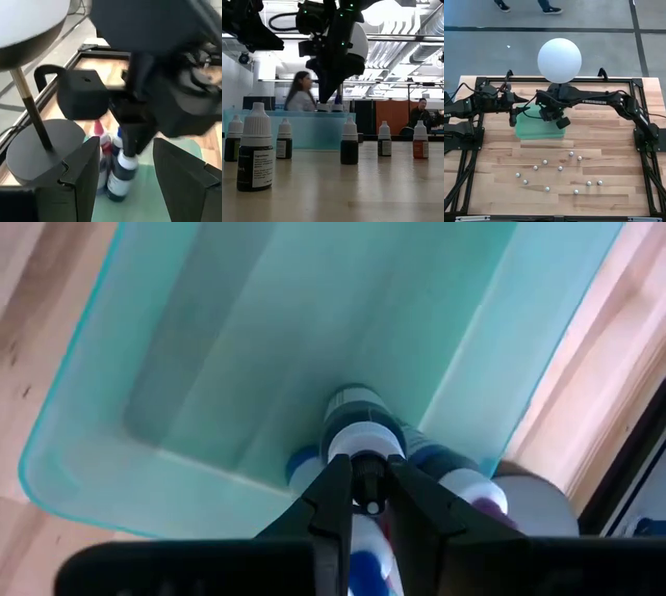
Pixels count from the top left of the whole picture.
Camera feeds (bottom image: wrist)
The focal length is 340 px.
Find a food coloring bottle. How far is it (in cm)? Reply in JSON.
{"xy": [363, 421], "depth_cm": 12.1}
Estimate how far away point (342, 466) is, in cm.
9.4
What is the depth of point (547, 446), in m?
0.261
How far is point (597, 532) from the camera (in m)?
0.276
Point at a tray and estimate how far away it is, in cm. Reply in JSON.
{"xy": [260, 336], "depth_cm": 18.7}
